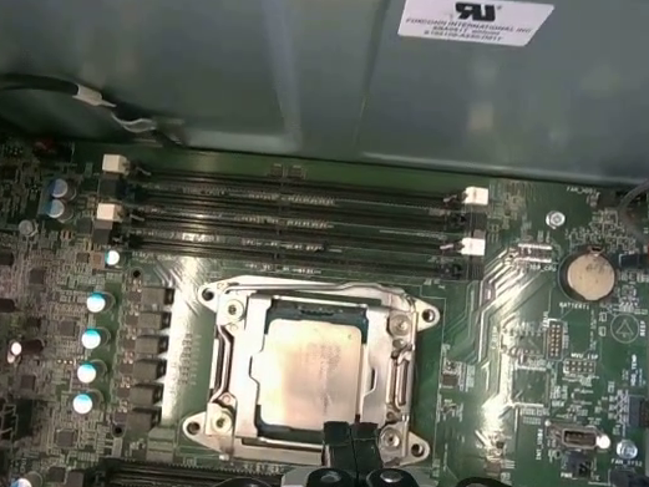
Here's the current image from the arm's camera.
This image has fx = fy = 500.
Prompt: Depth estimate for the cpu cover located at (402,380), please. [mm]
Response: 202mm

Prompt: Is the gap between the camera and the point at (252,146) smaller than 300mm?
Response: Yes

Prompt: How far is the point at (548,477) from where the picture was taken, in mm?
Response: 203mm

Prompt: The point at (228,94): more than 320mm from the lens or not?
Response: No

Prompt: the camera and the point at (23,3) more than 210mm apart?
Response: No

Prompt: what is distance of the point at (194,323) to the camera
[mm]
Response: 208mm

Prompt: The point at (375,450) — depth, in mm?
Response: 133mm

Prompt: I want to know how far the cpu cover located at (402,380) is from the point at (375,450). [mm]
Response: 71mm

